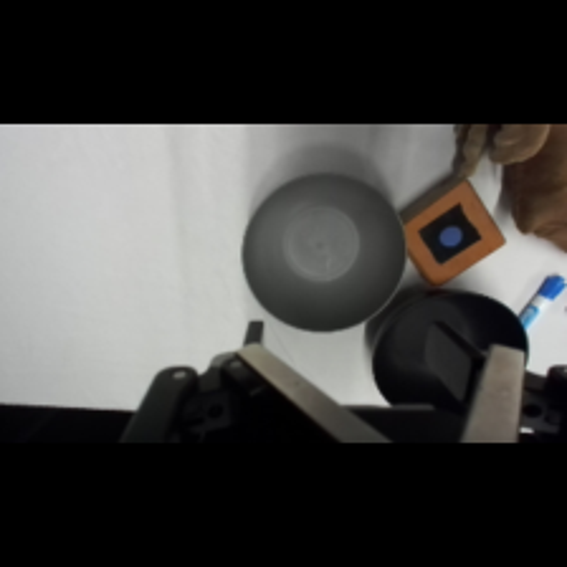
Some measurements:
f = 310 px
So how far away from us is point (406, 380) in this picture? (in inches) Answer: 16.5
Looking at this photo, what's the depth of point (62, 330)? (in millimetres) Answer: 448
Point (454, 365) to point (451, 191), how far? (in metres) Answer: 0.257
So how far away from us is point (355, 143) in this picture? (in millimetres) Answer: 340
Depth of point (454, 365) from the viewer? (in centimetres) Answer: 12.3
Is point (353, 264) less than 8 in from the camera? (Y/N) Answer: N
